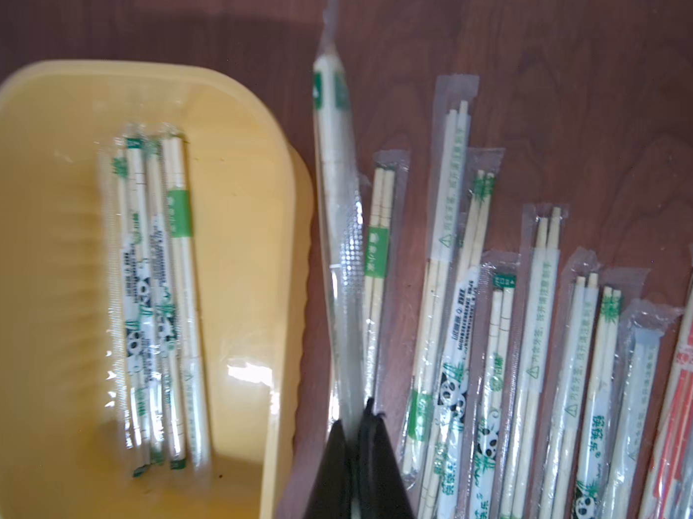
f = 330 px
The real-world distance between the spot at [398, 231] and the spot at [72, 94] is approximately 18.0 cm.
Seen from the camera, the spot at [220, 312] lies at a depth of 21.3 cm.
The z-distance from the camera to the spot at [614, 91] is 16.0 cm.
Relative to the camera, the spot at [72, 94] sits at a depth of 17.5 cm.
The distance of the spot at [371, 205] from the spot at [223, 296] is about 10.5 cm.
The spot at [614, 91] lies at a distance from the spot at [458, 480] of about 21.5 cm.
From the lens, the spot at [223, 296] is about 21.1 cm away.
